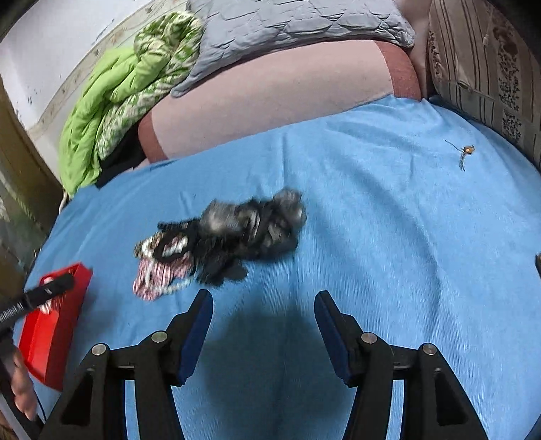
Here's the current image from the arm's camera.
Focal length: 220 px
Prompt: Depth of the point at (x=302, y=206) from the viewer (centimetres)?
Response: 19.3 centimetres

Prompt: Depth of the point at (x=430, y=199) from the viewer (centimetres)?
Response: 20.0 centimetres

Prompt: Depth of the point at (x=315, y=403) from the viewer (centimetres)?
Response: 11.1 centimetres

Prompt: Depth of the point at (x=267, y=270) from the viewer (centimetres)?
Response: 20.9 centimetres

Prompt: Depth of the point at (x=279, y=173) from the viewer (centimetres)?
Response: 32.0 centimetres

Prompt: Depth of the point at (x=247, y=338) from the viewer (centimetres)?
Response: 16.3 centimetres

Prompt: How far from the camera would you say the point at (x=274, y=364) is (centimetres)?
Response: 14.1 centimetres

